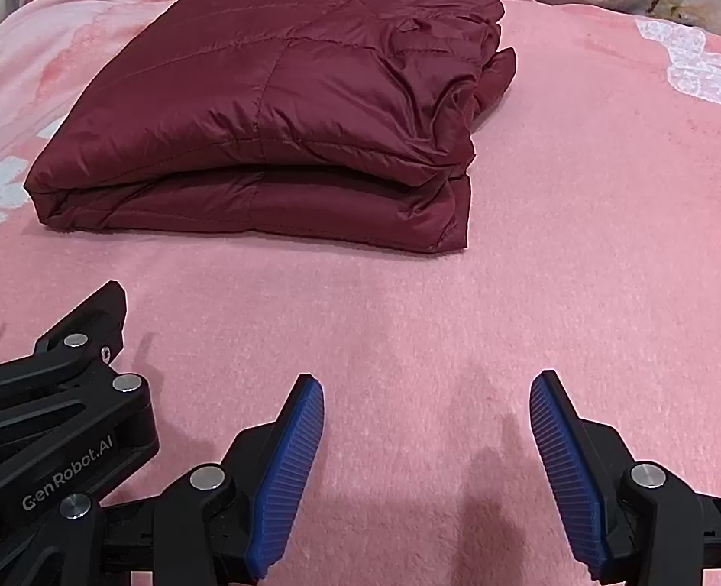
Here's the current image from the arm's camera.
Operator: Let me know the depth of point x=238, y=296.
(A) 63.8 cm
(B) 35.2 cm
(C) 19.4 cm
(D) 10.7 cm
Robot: C
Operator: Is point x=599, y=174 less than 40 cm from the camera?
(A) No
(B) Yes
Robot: B
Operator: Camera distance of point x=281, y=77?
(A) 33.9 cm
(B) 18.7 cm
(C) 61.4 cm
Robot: B
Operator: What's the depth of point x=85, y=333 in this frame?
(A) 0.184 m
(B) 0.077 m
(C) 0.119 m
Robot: C
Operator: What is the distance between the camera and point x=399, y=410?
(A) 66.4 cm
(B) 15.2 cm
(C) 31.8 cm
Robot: B
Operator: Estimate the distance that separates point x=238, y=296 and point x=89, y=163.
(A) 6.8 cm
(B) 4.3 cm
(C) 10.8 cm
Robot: C
